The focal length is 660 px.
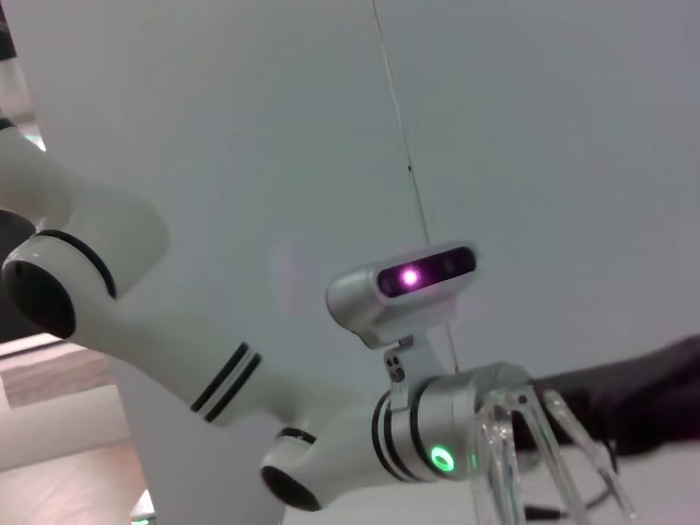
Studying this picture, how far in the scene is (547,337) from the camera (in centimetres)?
72.9

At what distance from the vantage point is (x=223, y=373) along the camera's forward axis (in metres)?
0.44

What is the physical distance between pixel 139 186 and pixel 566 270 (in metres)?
0.46

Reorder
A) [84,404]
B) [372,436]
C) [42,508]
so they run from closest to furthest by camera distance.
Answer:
[372,436] < [42,508] < [84,404]

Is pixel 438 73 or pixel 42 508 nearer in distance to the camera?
pixel 438 73

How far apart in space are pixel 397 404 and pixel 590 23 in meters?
0.48

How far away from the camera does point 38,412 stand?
4.48m

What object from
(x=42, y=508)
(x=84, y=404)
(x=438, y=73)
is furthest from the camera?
(x=84, y=404)

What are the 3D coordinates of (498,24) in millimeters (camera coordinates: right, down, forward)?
(142, -243, 674)

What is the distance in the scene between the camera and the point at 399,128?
0.69 metres

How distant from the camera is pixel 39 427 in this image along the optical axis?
4138 millimetres

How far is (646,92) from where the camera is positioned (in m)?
0.69

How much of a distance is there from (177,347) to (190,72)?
365mm

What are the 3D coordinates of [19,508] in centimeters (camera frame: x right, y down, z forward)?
(-153.0, 109.8, 301.6)

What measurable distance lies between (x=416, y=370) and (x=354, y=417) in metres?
0.06

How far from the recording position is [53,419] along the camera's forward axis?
425.2 cm

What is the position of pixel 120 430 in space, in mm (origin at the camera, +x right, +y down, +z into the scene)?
(-1345, 938, 3791)

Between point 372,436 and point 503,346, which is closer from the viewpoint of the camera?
point 372,436

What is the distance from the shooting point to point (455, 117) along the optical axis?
0.69 m

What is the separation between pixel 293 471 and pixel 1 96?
12.893 feet

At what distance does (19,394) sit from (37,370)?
57.1cm

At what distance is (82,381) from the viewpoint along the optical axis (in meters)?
4.90
